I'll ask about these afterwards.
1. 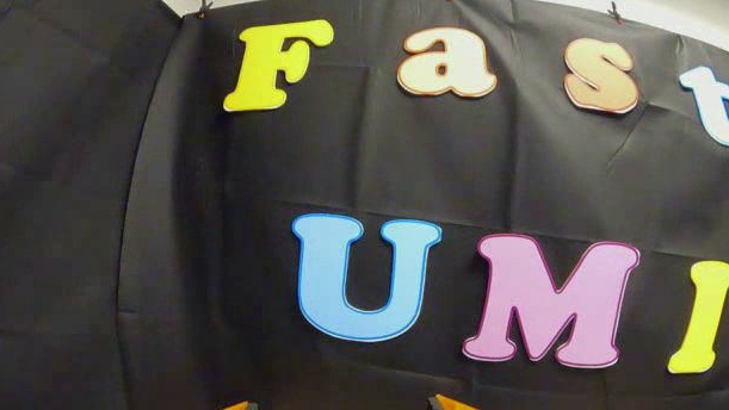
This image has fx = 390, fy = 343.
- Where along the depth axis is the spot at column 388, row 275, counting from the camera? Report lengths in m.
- approximately 0.833 m
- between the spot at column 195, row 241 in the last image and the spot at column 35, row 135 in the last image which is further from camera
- the spot at column 195, row 241 in the last image
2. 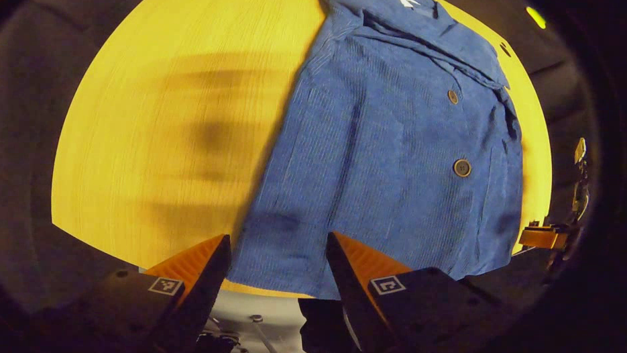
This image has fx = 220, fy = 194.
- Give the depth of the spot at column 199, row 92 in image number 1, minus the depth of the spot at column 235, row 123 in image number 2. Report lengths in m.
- 0.809 m
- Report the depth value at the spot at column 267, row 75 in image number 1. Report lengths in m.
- approximately 0.951 m
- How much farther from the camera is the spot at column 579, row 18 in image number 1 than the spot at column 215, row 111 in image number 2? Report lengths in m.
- 0.581 m
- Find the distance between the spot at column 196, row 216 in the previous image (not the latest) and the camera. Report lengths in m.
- approximately 0.981 m
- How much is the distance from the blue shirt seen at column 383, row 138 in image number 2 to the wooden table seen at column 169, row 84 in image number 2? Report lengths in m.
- approximately 0.262 m
